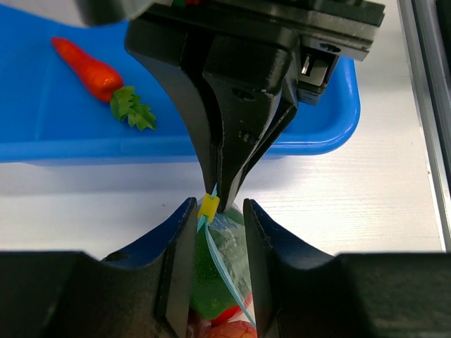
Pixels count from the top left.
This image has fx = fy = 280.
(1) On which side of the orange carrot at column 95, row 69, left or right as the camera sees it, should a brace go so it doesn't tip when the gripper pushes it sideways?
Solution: Left
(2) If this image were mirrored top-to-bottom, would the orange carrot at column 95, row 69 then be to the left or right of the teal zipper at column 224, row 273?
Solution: Left
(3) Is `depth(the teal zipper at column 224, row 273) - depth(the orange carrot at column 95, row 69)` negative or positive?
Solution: Negative
